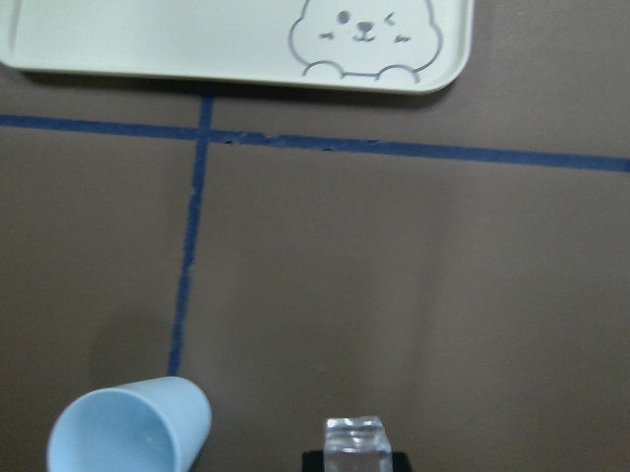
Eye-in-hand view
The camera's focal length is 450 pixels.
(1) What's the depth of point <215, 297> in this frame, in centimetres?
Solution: Approx. 33.9 cm.
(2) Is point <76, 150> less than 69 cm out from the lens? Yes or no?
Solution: Yes.
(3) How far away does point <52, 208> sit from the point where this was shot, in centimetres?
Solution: Approx. 36.2 cm.
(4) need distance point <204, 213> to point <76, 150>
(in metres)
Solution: Approx. 0.120 m.
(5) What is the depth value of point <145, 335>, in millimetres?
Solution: Approx. 343 mm.
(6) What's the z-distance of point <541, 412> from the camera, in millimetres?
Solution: Approx. 305 mm.
